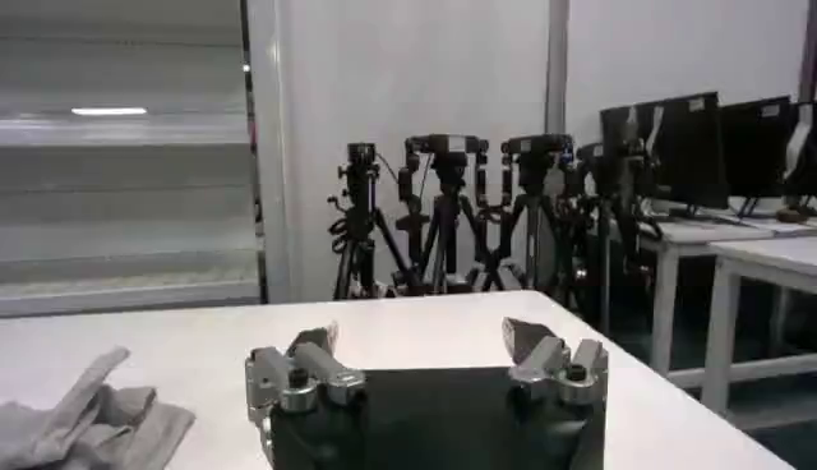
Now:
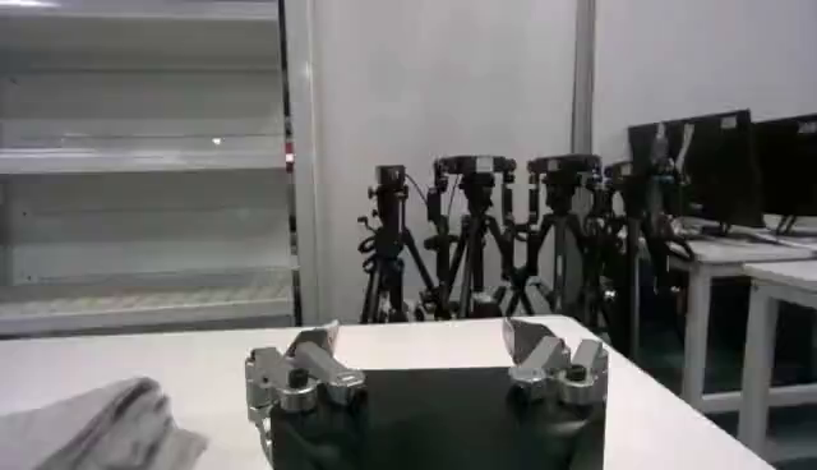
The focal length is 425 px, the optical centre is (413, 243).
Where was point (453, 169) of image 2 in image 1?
[425, 147]
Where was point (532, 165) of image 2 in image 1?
[506, 146]
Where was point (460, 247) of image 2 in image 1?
[432, 228]
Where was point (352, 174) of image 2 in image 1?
[320, 153]
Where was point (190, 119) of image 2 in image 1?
[148, 93]
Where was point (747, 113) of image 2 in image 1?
[715, 96]
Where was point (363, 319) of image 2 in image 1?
[335, 302]
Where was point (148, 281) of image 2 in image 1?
[106, 264]
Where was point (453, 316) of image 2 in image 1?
[425, 297]
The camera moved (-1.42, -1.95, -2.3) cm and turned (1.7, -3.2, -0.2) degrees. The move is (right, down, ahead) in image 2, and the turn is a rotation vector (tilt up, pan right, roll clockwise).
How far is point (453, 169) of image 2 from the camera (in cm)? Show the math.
In image 1: (425, 147)
Lens distortion: small
Without the rotation = (425, 147) rotated by (-1.7, 3.2, 0.2) degrees = (449, 160)
Parallax in y = 160 - 169 = -9 px, too small to triangulate
Estimated depth ≈ 121.7 cm
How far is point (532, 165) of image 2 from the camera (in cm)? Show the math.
In image 1: (506, 146)
Lens distortion: small
Without the rotation = (506, 146) rotated by (-1.7, 3.2, 0.2) degrees = (531, 158)
Parallax in y = 158 - 165 = -7 px, too small to triangulate
Estimated depth ≈ 140.8 cm
